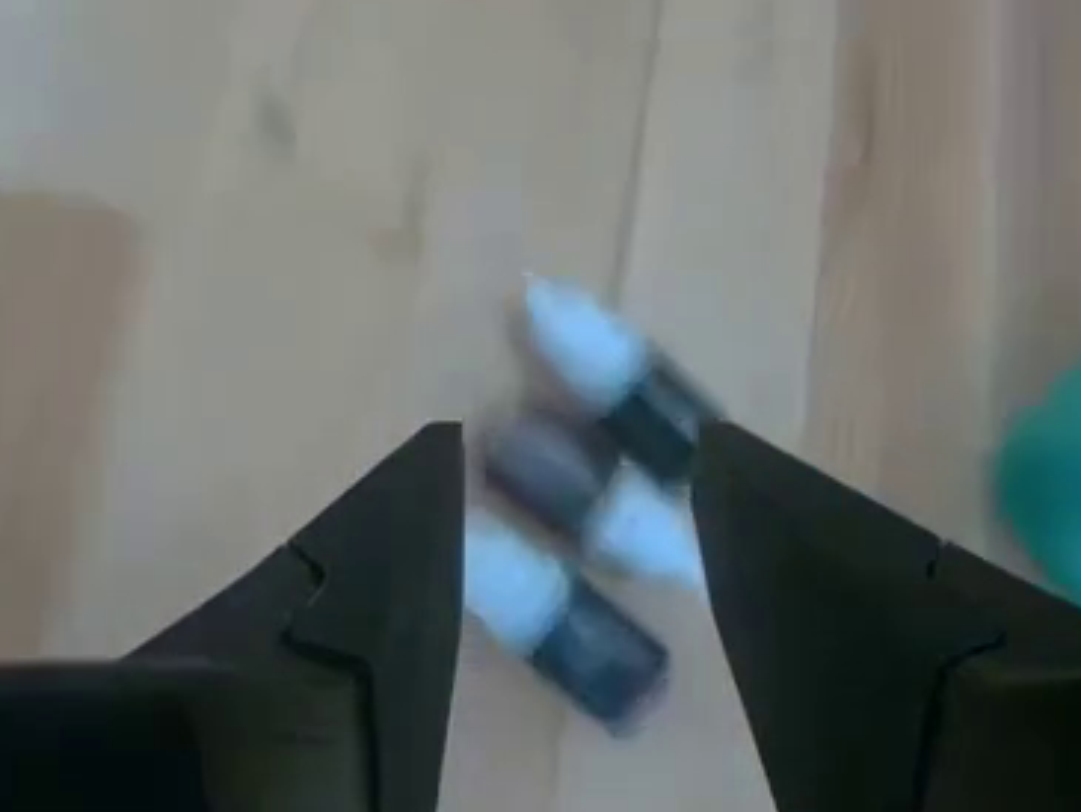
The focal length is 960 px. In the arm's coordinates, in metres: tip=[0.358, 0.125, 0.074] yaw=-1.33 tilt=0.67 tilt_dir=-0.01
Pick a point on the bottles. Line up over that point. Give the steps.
Bottles: at (576, 496)
Spot straight below the gripper: (459, 506)
Offset right in the picture ~ 0.020 m
Offset up in the picture ~ 0.000 m
Picture right, in the arm's axes = (cos(yaw), sin(yaw)) = (cos(-1.33), sin(-1.33)) = (0.238, -0.971)
Picture up, in the arm's axes = (-sin(yaw), cos(yaw)) = (0.971, 0.238)
Move = offset right * picture right + offset up * picture up = 0.020 * (0.238, -0.971) + 0.000 * (0.971, 0.238) = (0.005, -0.019) m
New position = tip + move = (0.358, 0.125) + (0.005, -0.019) = (0.363, 0.106) m
Length of the move = sqrt(0.005**2 + (-0.019)**2) = 0.01965 m
Lined up before moving (within 0.02 m)? 0.01965 < 0.02, so yes
